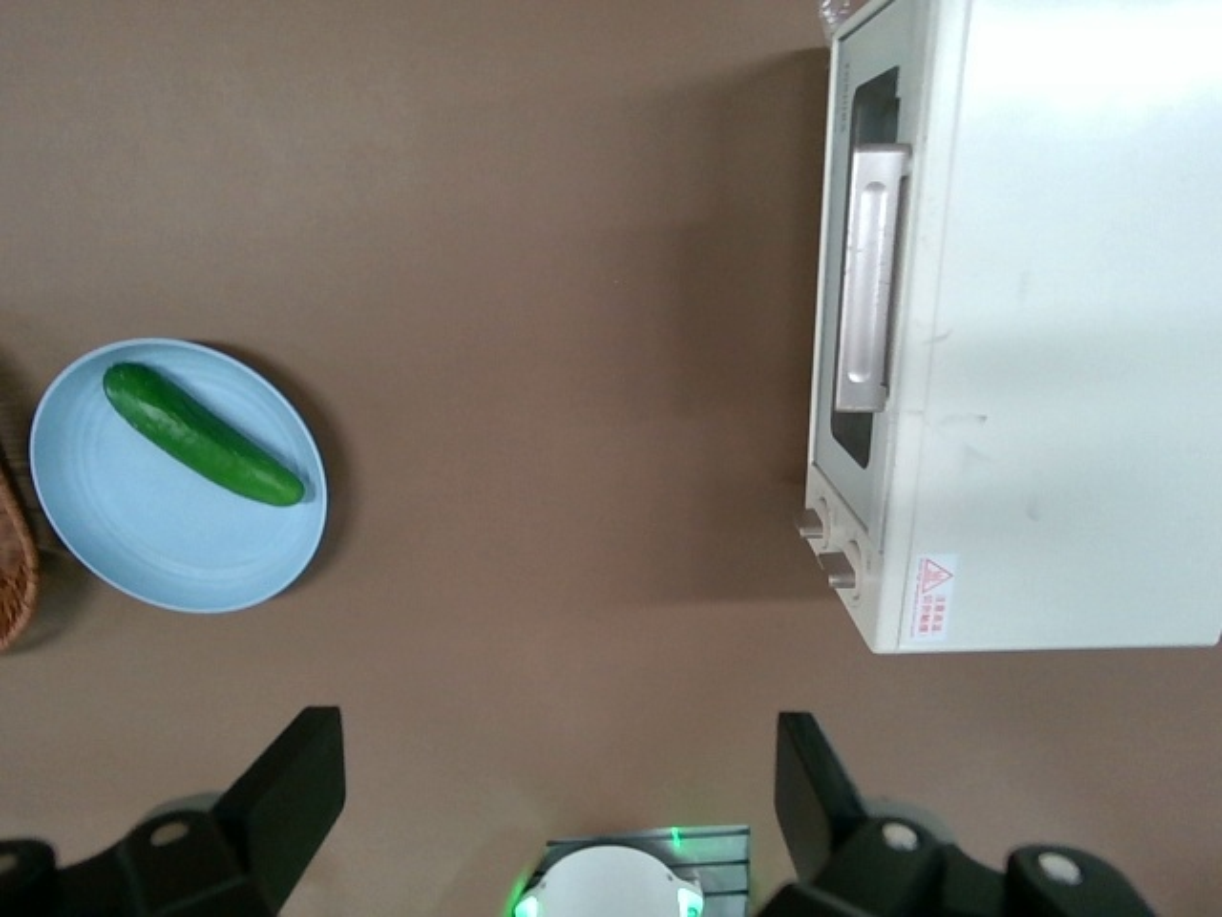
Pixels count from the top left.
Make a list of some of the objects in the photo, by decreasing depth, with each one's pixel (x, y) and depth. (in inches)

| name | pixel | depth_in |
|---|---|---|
| light blue plate | [153, 530] | 23.7 |
| brown wicker basket | [18, 547] | 23.2 |
| green cucumber | [153, 405] | 21.1 |
| white toaster oven | [1016, 426] | 15.0 |

